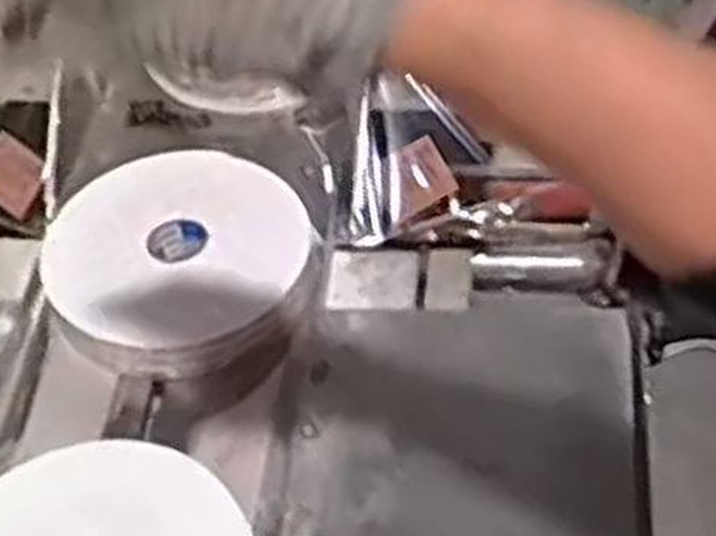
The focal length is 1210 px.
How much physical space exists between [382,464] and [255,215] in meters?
0.228

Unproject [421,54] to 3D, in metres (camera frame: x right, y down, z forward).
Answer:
(0.018, -0.061, 0.346)

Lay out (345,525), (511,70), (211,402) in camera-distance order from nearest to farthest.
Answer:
(511,70)
(345,525)
(211,402)

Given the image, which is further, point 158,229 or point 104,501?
point 158,229

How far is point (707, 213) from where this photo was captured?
13.66 inches

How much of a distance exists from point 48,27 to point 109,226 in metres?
0.504

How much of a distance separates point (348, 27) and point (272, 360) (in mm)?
474

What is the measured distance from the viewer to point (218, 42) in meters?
0.349

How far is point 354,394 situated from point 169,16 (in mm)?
431

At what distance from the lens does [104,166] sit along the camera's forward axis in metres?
0.912

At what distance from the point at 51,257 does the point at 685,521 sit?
40.43 inches

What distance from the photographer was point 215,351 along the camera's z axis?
31.21 inches

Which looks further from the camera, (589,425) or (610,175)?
(589,425)

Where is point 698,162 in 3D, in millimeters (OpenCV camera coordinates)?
(99, -31, 344)

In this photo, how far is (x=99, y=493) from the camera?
714 mm

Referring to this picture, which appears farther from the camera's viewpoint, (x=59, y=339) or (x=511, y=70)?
(x=59, y=339)

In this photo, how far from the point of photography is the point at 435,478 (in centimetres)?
70.6

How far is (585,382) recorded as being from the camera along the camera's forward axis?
2.367 ft

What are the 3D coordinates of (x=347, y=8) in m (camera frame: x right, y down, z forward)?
(-0.003, -0.073, 0.343)

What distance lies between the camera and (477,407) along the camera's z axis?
0.725 m

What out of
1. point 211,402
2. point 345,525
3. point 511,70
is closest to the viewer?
point 511,70

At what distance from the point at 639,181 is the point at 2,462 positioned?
55.5cm

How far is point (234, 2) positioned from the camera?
34.5 centimetres
